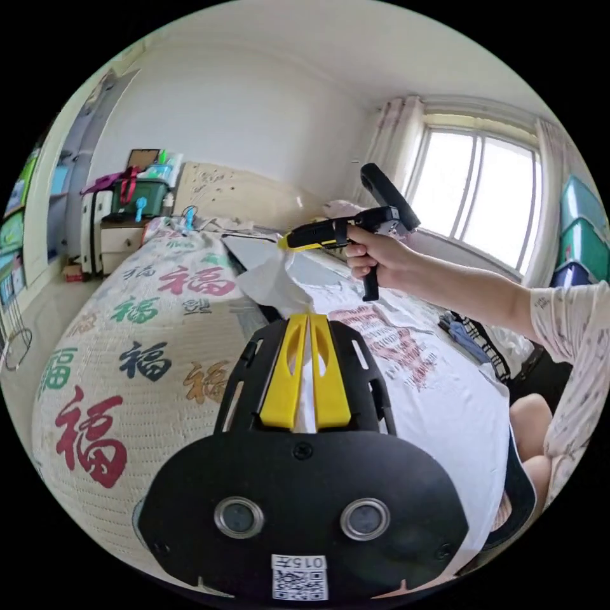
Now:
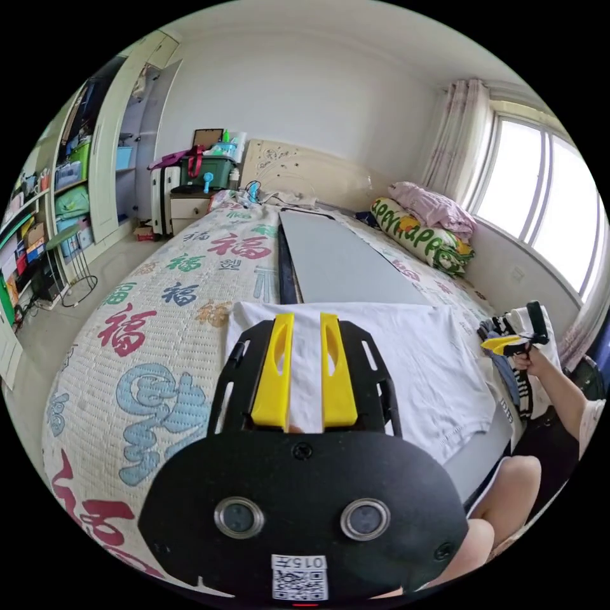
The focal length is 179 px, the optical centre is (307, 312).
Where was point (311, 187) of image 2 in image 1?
[246, 211]
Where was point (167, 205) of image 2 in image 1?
[97, 237]
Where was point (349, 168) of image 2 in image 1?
[284, 189]
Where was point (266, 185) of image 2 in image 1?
[202, 210]
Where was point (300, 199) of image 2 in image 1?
[238, 224]
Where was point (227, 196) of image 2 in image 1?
[162, 223]
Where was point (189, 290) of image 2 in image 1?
[157, 353]
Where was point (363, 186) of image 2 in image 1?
[295, 208]
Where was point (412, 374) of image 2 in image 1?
[429, 382]
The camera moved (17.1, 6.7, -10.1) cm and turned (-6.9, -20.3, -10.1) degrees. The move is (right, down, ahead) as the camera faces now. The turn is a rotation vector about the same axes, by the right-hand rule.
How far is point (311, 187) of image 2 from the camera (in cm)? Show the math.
In image 1: (246, 211)
Lens distortion: too large to triangulate
Depth ≈ 239.7 cm
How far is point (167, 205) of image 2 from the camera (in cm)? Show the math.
In image 1: (97, 237)
Lens distortion: too large to triangulate
Depth ≈ 174.4 cm
